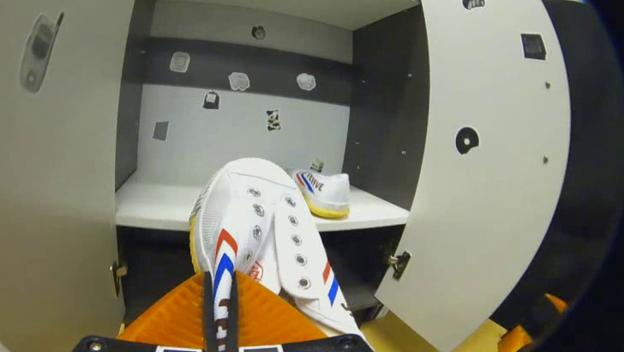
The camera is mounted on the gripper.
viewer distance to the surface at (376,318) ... 55.9 cm.
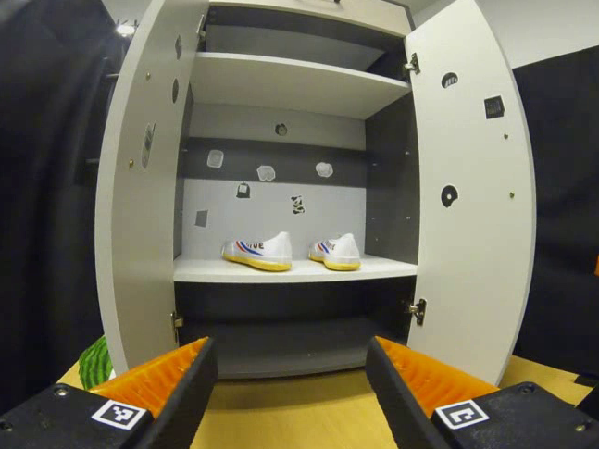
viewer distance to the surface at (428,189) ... 51.3 cm.
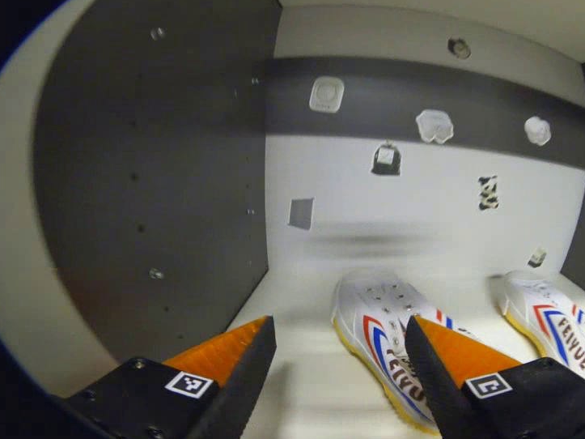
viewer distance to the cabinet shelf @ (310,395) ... 15.1 cm.
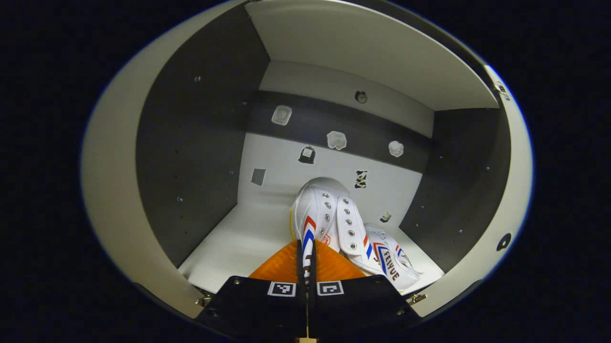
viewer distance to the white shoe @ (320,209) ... 16.3 cm.
